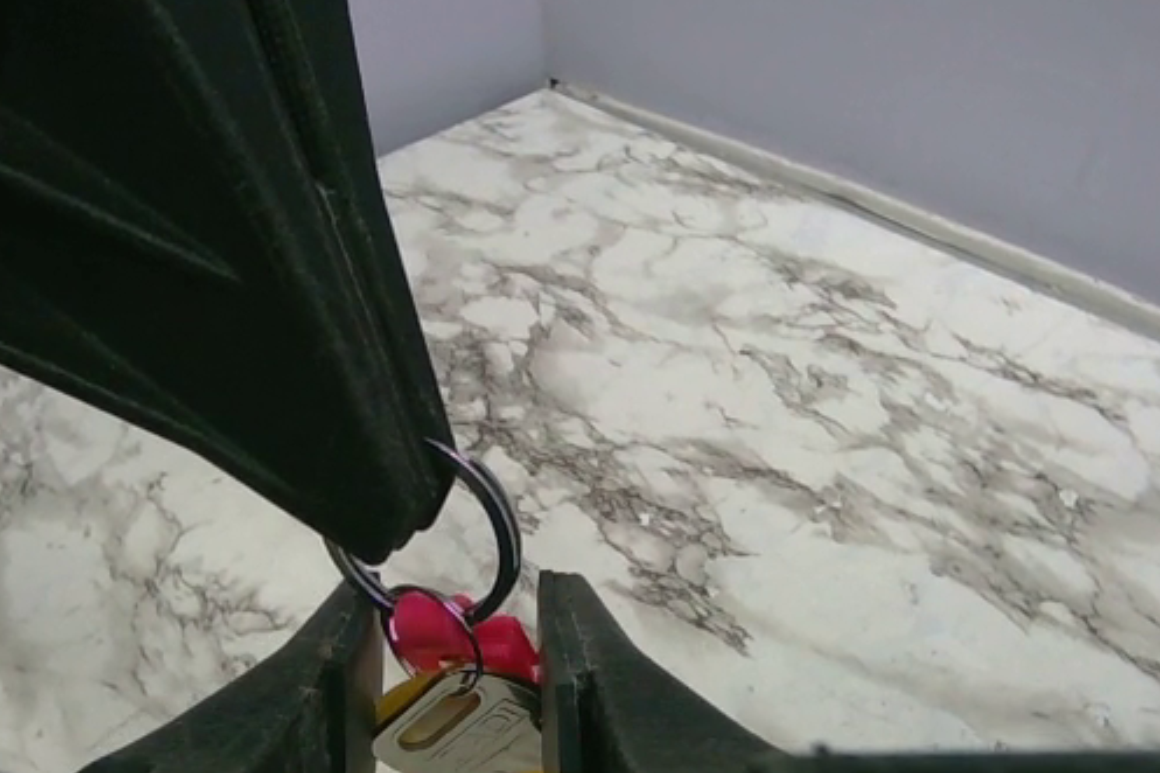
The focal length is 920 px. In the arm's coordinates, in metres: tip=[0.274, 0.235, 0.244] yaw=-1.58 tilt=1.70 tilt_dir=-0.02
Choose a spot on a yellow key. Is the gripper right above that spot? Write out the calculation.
Yellow key: pixel (451, 734)
Where the gripper would land: (464, 588)
Gap right in the picture: about -0.002 m
Gap up in the picture: about -0.023 m
Picture right, in the arm's axes = (cos(yaw), sin(yaw)) = (cos(-1.58), sin(-1.58)) = (-0.009, -1.000)
Picture up, in the arm's axes = (-sin(yaw), cos(yaw)) = (1.000, -0.009)
Move = gap right * picture right + gap up * picture up = -0.002 * (-0.009, -1.000) + (-0.023) * (1.000, -0.009) = (-0.023, 0.002) m
Goal = tip + move = (0.274, 0.235) + (-0.023, 0.002) = (0.251, 0.237) m
Length of the move = sqrt((-0.023)^2 + 0.002^2) = 0.023 m
Lined up (within 0.02 m)? 0.023 >= 0.02, so no
